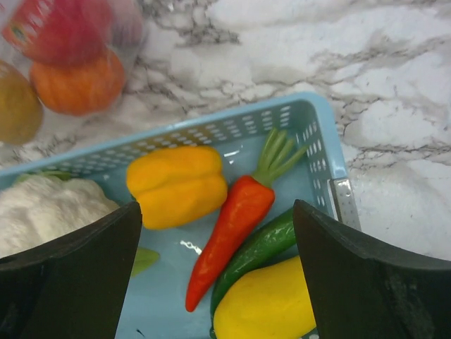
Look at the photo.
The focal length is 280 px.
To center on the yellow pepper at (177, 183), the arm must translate left.
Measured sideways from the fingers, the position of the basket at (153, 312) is three inches left.
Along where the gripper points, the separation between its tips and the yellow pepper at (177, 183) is two inches.
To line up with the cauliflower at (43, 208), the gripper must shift left.
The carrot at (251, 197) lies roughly four inches from the fingertips.
